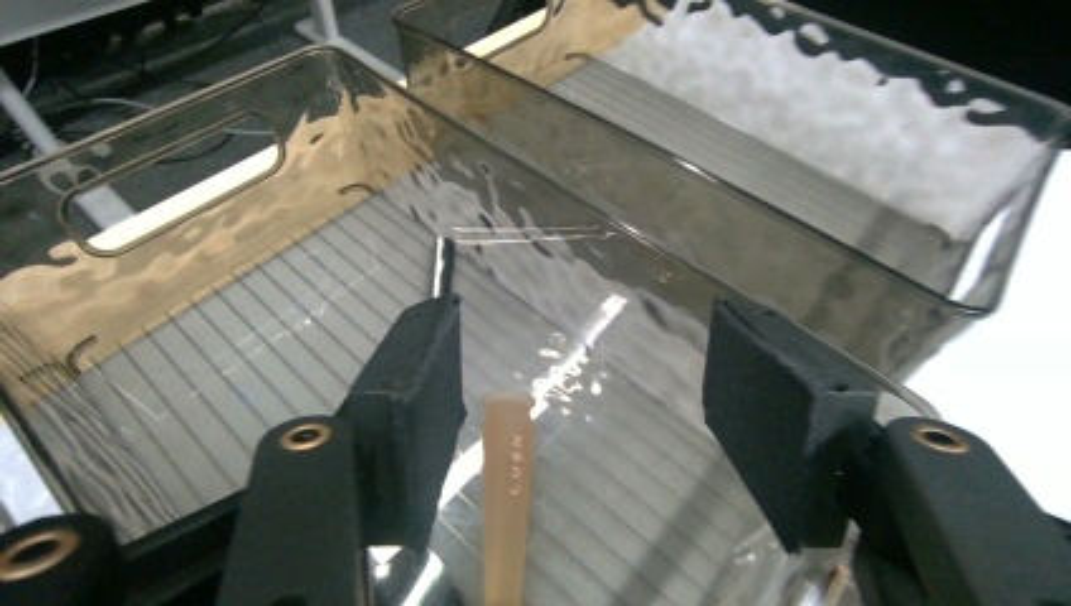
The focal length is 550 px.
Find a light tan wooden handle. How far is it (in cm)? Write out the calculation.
Position in the image: (506, 407)
Edge pixels: (486, 499), (529, 499)
Apparent size = 529 − 486 = 43 px
Physical size ≈ 1.4 cm
Distance from the camera = focal length × physical size / apparent size = 550 × 1.4 / 43 = 17.9 cm
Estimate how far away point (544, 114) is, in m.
0.22
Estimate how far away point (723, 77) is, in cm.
32.0
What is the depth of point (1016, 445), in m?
0.22
